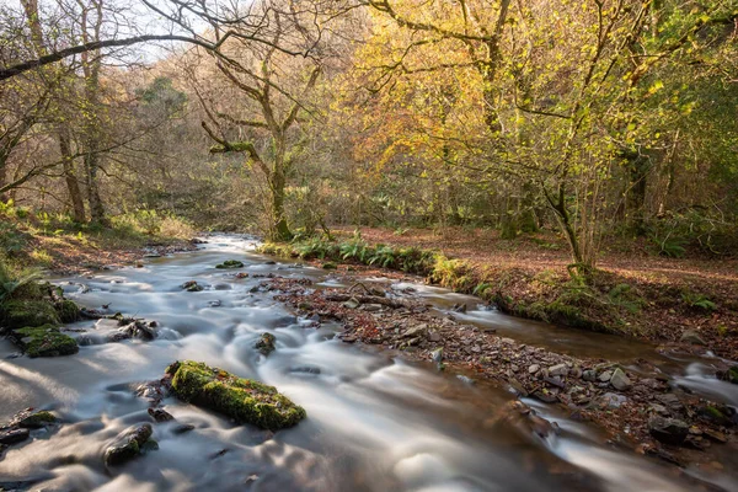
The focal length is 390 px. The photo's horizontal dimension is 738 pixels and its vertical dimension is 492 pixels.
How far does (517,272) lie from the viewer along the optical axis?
8.89 metres

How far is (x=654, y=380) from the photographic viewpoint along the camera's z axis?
498 cm

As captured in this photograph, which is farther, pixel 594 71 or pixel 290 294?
pixel 290 294

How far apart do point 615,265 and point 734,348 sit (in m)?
4.20

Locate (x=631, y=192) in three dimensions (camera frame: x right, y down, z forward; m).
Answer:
(8.98, -1.83, 13.48)

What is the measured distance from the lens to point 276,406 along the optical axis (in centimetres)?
401

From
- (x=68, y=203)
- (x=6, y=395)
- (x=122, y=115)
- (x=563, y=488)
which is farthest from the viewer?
(x=68, y=203)

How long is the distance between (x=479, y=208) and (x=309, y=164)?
27.1ft

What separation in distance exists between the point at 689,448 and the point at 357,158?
51.8ft

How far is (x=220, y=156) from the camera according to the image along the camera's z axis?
99.2 ft

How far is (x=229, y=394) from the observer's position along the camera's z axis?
400cm

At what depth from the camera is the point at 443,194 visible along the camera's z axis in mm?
17312

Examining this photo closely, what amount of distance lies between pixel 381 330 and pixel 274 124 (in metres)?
11.7

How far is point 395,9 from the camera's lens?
12312mm

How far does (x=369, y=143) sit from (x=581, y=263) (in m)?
11.9

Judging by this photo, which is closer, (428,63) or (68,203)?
(428,63)

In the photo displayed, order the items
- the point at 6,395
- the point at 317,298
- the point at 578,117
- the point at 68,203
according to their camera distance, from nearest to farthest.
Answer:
1. the point at 6,395
2. the point at 578,117
3. the point at 317,298
4. the point at 68,203

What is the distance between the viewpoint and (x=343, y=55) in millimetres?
7117

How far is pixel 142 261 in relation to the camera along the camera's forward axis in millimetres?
12719

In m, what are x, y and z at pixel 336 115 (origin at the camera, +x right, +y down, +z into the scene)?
(-1.44, -5.80, 17.45)

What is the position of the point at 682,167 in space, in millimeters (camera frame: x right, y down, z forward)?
(10506, -2621, 13227)

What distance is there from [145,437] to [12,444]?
993 mm
